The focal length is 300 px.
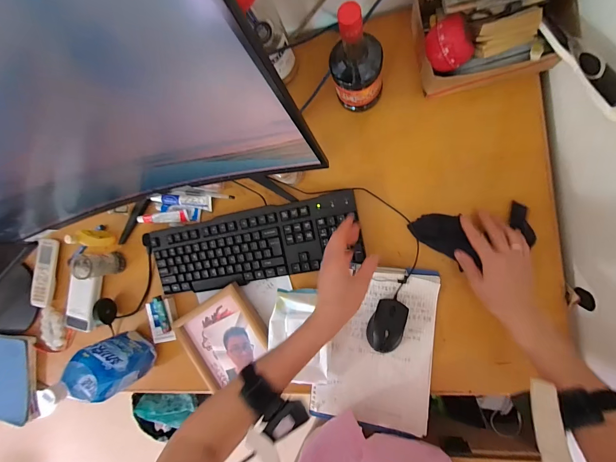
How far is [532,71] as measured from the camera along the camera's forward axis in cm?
52.5

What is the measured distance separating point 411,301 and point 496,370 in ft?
0.637

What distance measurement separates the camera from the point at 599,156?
0.423 metres

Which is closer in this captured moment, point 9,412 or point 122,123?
point 9,412

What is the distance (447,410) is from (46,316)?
1.011 metres

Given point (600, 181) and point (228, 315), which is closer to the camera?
point (600, 181)

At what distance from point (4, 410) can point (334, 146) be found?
1038 mm

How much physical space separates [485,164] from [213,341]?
2.086 ft

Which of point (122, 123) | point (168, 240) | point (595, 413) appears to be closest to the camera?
point (595, 413)

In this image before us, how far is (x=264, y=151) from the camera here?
1.286 ft

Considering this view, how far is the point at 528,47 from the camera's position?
0.454 m

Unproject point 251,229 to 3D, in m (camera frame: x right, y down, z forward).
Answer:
(-0.113, -0.003, 0.604)

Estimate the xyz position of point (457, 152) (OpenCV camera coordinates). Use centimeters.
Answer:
(27.1, -14.2, 54.5)

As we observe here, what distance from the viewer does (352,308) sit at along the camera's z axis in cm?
42.0

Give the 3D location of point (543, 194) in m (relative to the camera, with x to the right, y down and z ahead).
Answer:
(0.410, -0.064, 0.524)

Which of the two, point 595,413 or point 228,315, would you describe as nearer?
point 595,413

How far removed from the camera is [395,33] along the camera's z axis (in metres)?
0.542

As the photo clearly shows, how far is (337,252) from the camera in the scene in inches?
17.73

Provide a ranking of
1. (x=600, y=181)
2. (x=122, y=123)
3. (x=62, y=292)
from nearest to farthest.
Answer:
(x=600, y=181)
(x=62, y=292)
(x=122, y=123)

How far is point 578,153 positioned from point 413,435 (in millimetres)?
555

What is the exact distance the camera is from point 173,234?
642mm

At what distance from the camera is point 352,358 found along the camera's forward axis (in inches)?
23.31

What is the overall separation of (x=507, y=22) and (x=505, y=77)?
0.106 metres
